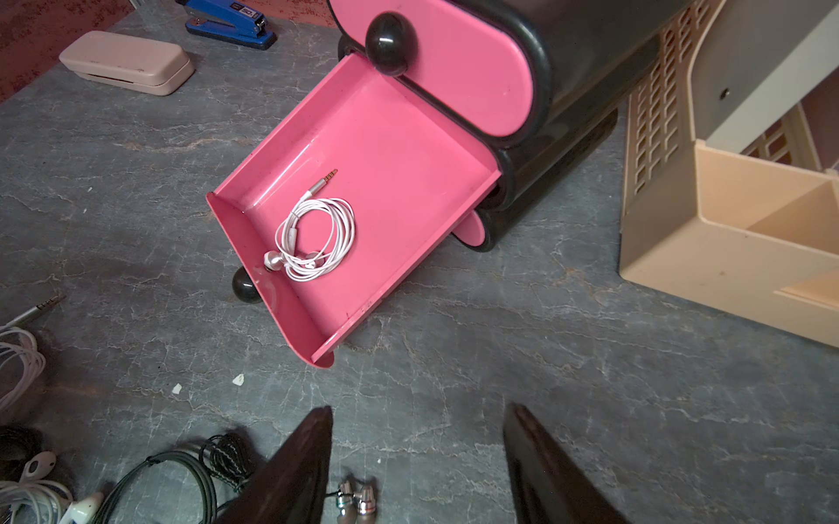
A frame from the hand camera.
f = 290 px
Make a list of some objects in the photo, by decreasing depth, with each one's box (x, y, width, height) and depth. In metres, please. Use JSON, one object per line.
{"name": "beige plastic case", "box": [59, 31, 135, 65], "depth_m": 0.384}
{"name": "pink drawer organizer", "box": [207, 54, 293, 313], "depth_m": 0.244}
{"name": "white wired earphones", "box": [263, 169, 92, 113], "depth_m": 0.238}

